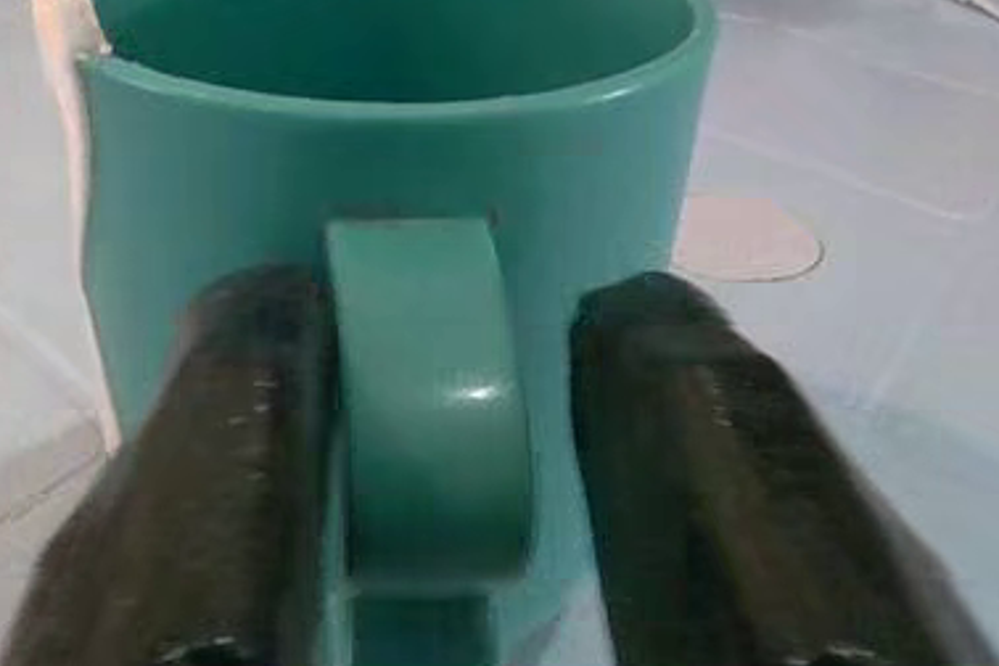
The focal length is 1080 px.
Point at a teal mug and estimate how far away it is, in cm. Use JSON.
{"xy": [421, 165], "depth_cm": 10.7}
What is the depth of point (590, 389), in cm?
9.1
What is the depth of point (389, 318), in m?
0.09
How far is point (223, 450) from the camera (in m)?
0.07
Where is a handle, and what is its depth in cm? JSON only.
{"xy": [434, 403], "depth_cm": 8.8}
